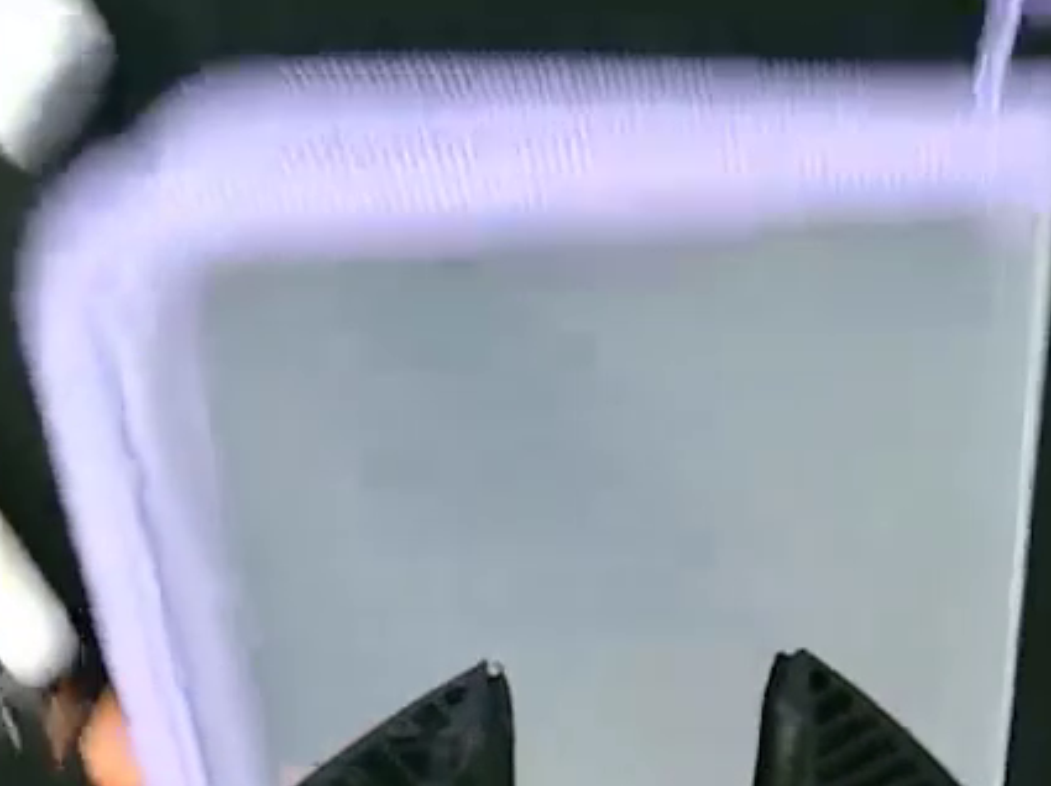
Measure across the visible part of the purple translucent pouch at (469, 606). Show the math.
Real size ≈ 14.6 cm
Endpoints: (94, 599), (1016, 617)
Size in the image = √((1016 - 94)² + (617 - 599)²) = 922 px
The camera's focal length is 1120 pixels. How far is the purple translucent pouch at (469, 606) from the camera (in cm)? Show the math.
Distance from the camera = focal length × real size / size in the image = 1120 × 14.6 / 922 = 17.7 cm
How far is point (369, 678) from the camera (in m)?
0.184
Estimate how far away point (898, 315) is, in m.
0.163
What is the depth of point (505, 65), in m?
0.149
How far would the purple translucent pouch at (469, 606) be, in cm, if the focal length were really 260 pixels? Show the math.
Distance from the camera = focal length × real size / size in the image = 260 × 14.6 / 922 = 4.1 cm
